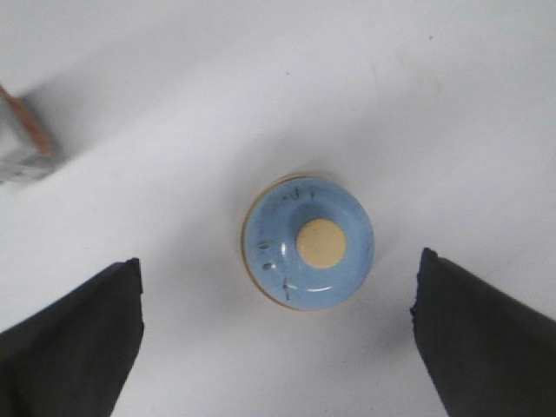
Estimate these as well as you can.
Looking through the camera, the spot at (433, 375) is about 9.6cm away.
Looking through the camera, the spot at (512, 175) is about 21.9cm away.
Looking through the camera, the spot at (295, 131) is about 21.0cm away.
Looking through the camera, the spot at (278, 122) is about 20.9cm away.
Looking through the camera, the spot at (533, 27) is about 22.6cm away.
Looking through the camera, the spot at (54, 266) is about 19.5cm away.
The spot at (530, 221) appears at a camera distance of 21.8cm.
